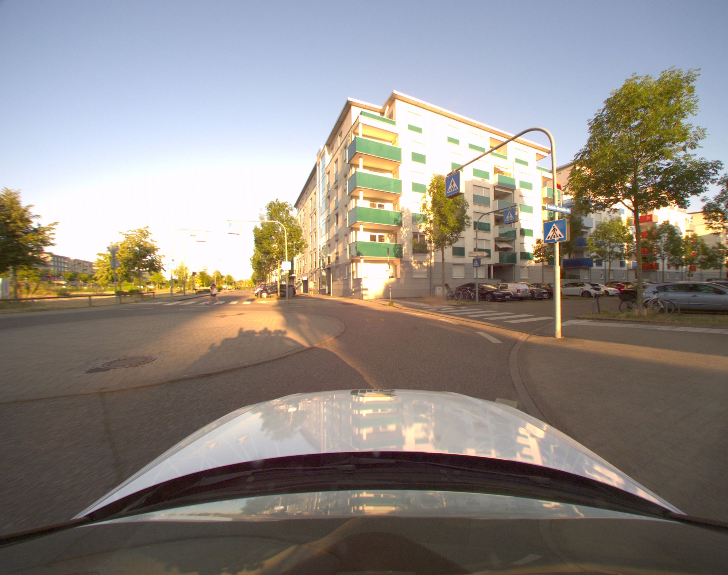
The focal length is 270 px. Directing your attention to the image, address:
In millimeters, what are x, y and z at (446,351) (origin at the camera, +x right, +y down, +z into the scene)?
(1823, 1515, 6395)

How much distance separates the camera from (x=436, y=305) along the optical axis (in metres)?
18.6

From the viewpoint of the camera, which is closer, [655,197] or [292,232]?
[655,197]

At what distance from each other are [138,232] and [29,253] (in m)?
9.07

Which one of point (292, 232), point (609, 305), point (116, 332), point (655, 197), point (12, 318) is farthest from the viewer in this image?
point (292, 232)

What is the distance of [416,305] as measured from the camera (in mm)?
18514

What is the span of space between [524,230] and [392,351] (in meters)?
32.6

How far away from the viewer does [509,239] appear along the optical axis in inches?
1224

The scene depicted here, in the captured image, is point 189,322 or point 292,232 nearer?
point 189,322

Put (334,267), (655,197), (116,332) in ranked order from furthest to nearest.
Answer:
1. (334,267)
2. (655,197)
3. (116,332)

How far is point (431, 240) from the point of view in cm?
2215

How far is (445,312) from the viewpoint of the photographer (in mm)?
14574

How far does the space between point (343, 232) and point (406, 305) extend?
11.8 meters

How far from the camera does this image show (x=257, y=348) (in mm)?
6580

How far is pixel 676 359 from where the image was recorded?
498cm

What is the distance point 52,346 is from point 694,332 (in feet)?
54.4

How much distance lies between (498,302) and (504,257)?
1115 centimetres

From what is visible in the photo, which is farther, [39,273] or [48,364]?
[39,273]

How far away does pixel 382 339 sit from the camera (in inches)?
304

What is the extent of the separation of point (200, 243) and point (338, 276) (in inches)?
506

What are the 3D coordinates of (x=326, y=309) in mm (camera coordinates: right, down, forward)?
(-2699, 1459, 17289)

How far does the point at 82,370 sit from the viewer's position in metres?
4.90

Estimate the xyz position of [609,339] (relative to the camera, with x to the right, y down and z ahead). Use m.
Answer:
(6.29, 1.38, 7.14)
